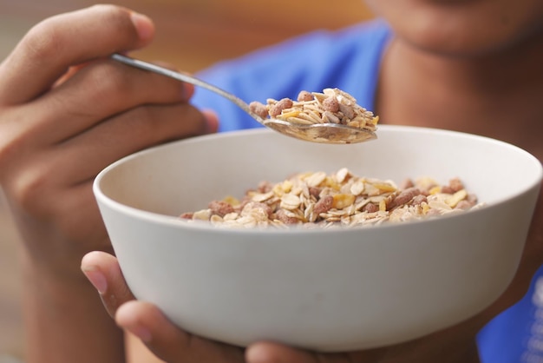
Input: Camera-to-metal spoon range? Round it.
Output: 15 inches from the camera.
